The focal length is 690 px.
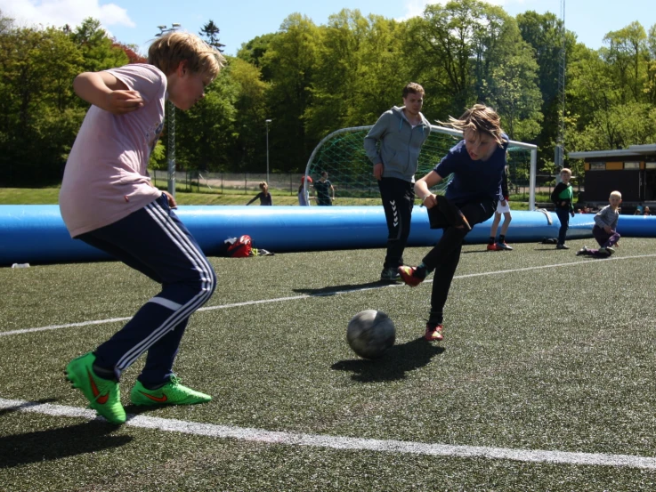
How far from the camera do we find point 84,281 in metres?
8.08

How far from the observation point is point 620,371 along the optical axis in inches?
162

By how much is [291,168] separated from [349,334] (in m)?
71.6

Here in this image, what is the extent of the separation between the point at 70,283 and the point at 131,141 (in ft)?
17.3

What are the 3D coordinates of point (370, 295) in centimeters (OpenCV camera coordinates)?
(43, 51, 696)

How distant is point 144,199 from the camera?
314cm

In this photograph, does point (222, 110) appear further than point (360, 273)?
Yes

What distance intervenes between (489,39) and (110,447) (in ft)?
179

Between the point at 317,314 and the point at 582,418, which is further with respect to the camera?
the point at 317,314

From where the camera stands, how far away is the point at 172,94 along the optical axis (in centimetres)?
339

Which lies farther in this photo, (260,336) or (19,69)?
(19,69)

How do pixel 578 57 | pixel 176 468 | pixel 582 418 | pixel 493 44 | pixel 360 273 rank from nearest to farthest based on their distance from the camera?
1. pixel 176 468
2. pixel 582 418
3. pixel 360 273
4. pixel 493 44
5. pixel 578 57

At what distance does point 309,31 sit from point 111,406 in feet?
243

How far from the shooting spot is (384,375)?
13.4 ft

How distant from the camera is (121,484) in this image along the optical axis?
8.49 feet

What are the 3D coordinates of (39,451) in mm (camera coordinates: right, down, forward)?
(-1219, 869, 2897)

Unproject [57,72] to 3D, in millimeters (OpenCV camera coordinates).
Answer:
(-21712, -13927, 55014)

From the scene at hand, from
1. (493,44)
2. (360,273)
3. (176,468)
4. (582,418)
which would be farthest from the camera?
(493,44)

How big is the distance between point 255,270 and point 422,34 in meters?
47.9

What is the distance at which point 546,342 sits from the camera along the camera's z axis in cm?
490

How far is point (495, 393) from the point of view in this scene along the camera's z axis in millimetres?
3685

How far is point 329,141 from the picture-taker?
74.2 feet

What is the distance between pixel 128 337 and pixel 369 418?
1203mm
